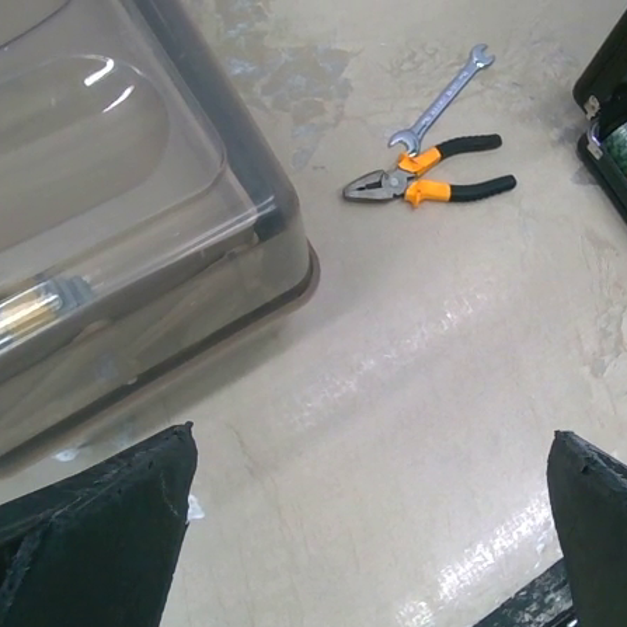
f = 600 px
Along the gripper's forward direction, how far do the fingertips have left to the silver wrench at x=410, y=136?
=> Approximately 37.5 centimeters.
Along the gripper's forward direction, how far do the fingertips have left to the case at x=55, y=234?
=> Approximately 10.4 centimeters.
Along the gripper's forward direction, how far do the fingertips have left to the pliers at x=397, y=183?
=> Approximately 33.0 centimeters.
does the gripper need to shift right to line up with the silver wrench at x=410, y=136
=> Yes.
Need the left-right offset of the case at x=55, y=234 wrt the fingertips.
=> Left 12.6 centimeters.
